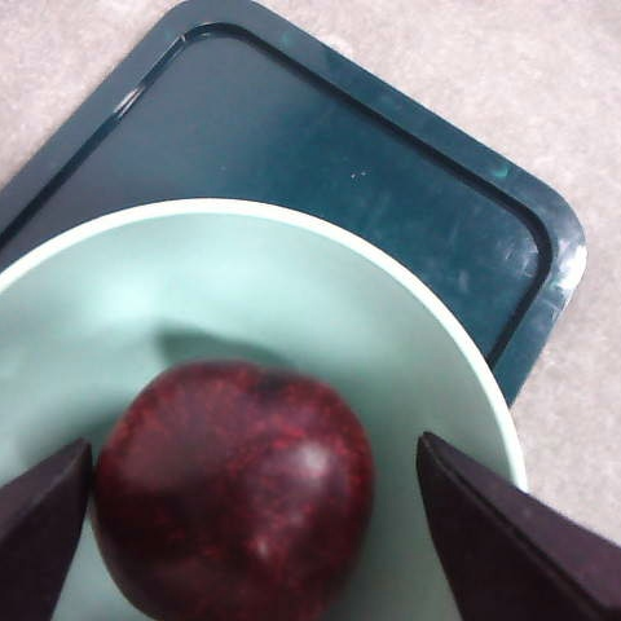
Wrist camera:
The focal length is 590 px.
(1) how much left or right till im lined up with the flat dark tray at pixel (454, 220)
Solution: Right 64mm
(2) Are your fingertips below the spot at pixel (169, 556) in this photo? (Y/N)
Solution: N
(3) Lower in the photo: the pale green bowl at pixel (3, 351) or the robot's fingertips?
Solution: The robot's fingertips
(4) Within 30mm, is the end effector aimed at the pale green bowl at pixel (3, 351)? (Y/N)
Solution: N
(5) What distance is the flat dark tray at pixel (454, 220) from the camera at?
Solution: 194mm
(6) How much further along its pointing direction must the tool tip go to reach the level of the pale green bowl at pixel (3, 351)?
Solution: 12mm
